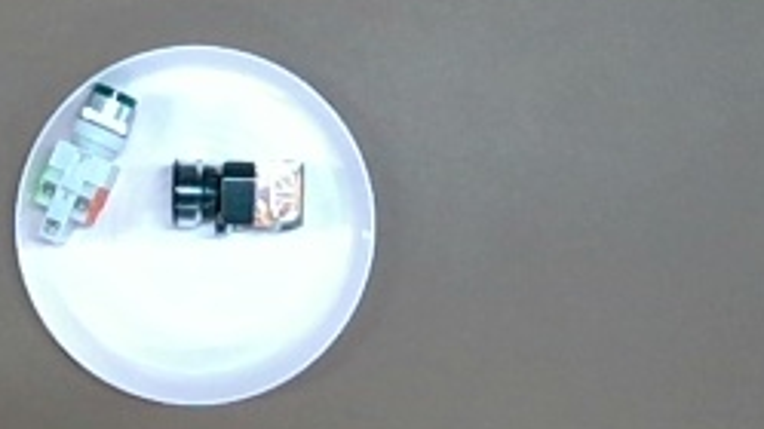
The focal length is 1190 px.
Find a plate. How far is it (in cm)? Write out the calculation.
Position in the image: (200, 317)
Edge pixels: (16, 225), (372, 225)
Size in the image = 372 - 16 = 356 px
Actual size ≈ 18.3 cm
Depth = focal length × actual size / size in the image = 1190 × 18.3 / 356 = 61.2 cm
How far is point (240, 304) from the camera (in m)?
0.63
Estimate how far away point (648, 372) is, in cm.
62.8
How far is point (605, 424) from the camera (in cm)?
62.8
